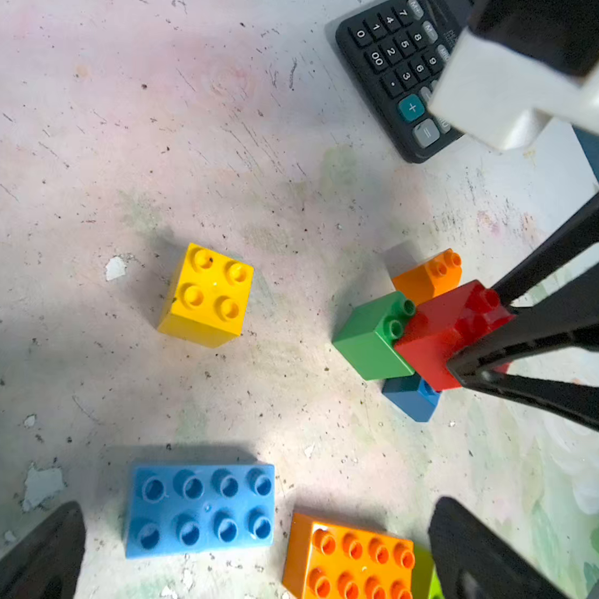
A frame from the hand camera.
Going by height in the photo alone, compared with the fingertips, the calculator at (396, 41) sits higher.
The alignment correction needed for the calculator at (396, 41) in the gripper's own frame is 109 millimetres right and 129 millimetres up.
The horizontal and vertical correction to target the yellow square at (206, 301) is 21 millimetres left and 20 millimetres up.
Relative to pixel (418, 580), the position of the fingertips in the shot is higher.
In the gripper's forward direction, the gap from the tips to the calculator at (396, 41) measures 276 millimetres.
